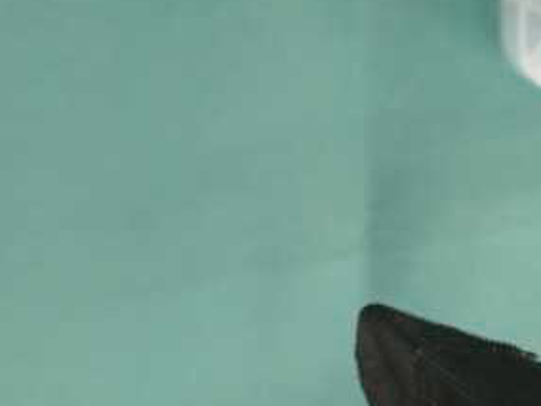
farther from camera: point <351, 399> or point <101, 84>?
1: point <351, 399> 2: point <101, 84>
1: point <351, 399>
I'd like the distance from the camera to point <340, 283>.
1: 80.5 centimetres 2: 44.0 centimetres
2: 44.0 centimetres
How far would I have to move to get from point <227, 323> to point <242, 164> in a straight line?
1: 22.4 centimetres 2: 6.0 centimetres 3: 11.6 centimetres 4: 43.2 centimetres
2: 6.0 centimetres
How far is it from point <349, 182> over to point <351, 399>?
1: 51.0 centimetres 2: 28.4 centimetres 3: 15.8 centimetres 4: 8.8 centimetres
4: 8.8 centimetres
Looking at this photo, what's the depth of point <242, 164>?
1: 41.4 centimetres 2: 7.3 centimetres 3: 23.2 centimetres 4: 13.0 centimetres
1: 41.4 centimetres
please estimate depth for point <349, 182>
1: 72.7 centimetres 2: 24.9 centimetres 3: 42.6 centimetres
3: 42.6 centimetres
